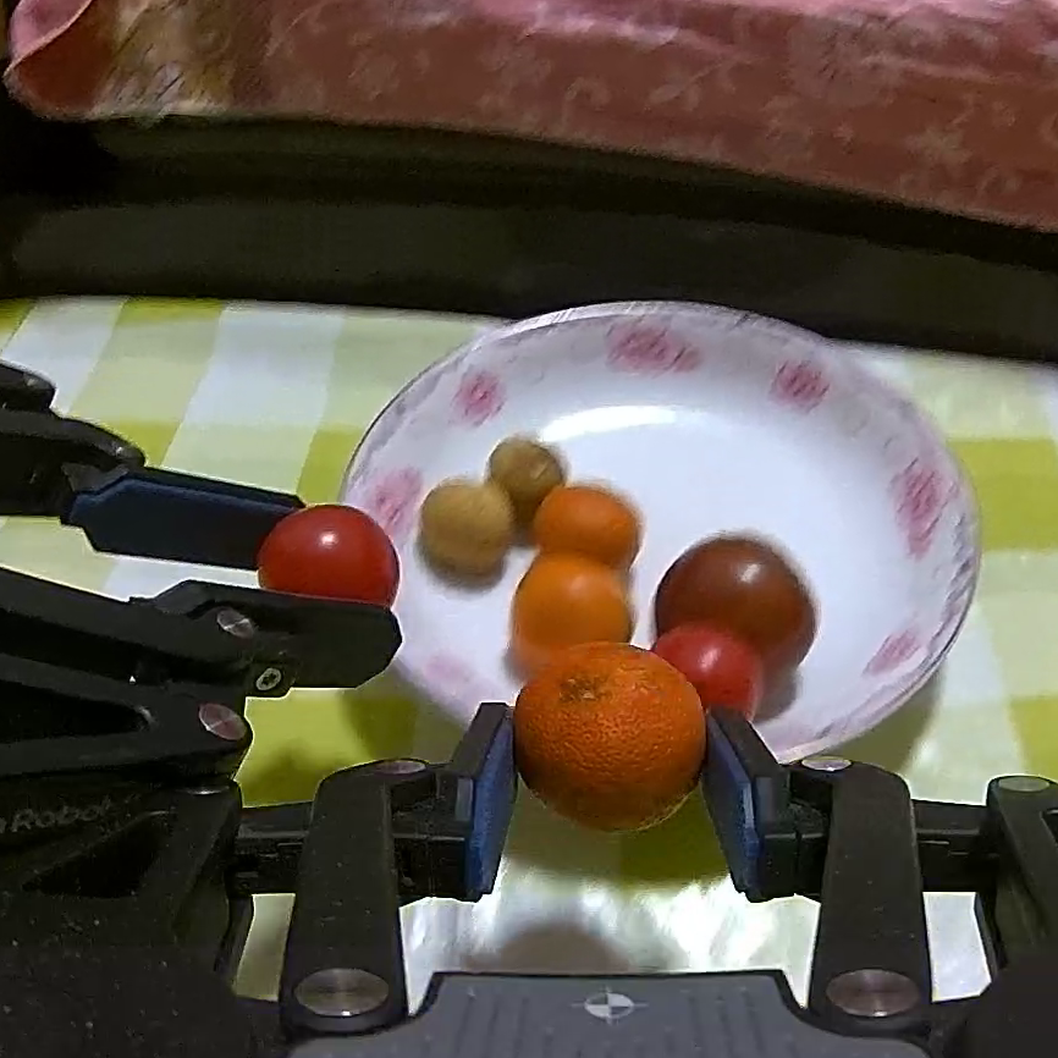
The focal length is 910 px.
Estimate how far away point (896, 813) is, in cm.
8.9
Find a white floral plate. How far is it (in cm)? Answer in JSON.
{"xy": [727, 420], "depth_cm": 30.9}
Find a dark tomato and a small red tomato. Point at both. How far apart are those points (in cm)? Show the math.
Dark tomato: pixel (733, 580), depth: about 21.6 cm
Small red tomato: pixel (326, 552), depth: about 17.6 cm
Gap in the image plane: about 8.6 cm
Depth gap = 21.6 - 17.6 = 4.0 cm
Straight-line distance = sqrt(gap in the image plane^2 + depth gap^2) = sqrt(8.6^2 + 4.0^2) = 9.5 cm
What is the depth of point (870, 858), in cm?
7.9
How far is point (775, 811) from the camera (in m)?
0.103
